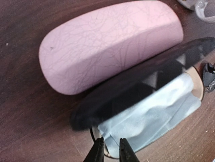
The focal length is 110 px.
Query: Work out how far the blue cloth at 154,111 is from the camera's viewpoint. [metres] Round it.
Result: 0.12 m.
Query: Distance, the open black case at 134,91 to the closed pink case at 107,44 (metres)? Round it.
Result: 0.05 m.
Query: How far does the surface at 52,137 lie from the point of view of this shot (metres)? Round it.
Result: 0.11 m.
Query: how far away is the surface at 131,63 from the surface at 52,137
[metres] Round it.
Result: 0.12 m.
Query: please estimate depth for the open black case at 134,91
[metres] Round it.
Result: 0.05 m.
